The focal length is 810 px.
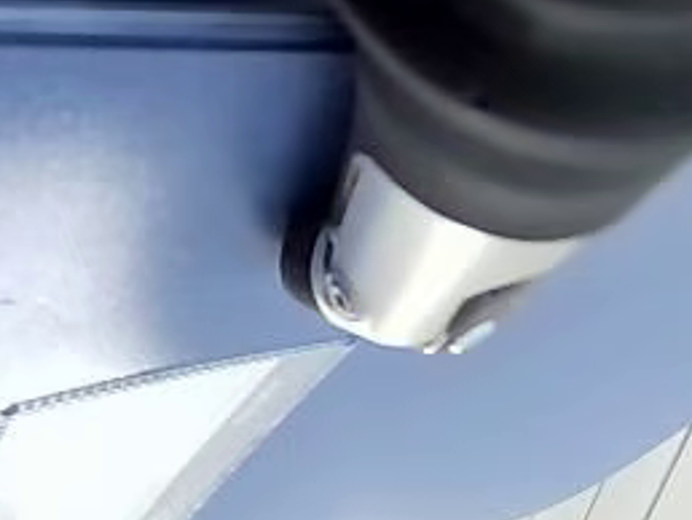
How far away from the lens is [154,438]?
145 millimetres

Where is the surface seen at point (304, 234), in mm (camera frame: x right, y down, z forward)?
(-5, -3, 106)

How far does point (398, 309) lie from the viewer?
0.097 metres

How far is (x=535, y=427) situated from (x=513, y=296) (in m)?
0.127

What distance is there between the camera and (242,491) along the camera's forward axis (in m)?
0.188

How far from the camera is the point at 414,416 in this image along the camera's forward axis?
0.182m

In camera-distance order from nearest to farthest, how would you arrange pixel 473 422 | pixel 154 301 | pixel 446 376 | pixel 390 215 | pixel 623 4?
pixel 623 4 < pixel 390 215 < pixel 154 301 < pixel 446 376 < pixel 473 422

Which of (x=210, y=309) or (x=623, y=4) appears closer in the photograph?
(x=623, y=4)

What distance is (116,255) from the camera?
94 millimetres

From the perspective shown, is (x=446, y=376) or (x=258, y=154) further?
(x=446, y=376)

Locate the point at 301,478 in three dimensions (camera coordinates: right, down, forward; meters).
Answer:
(-0.011, 0.049, 0.194)

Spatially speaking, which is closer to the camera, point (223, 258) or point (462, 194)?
point (462, 194)

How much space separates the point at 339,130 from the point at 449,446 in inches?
5.27

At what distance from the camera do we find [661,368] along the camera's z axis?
0.207m

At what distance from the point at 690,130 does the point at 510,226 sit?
0.017m

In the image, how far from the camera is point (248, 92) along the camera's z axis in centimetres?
7.7

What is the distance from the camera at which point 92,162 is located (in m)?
0.078

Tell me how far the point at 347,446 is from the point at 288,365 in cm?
5.2

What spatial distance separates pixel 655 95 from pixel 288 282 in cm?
5.9

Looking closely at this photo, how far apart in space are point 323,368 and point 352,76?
72 mm

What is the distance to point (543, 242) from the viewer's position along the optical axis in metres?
0.084

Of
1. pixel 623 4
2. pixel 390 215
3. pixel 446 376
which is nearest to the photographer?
pixel 623 4

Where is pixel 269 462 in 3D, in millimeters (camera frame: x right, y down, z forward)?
(-17, 43, 178)
